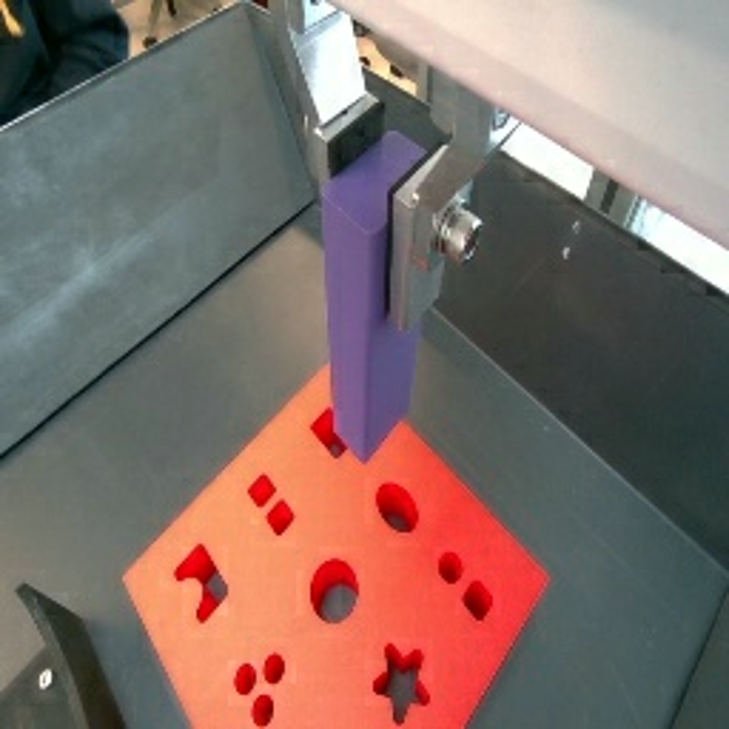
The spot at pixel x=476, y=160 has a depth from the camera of 0.106 metres.
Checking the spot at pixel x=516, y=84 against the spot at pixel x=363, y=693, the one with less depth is the spot at pixel x=516, y=84.
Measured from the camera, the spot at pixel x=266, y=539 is 0.346 metres away.
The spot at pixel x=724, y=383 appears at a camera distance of 0.325 metres.
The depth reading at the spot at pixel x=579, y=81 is 0.064 metres.
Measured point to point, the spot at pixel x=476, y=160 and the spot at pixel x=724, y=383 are 0.331 metres apart.
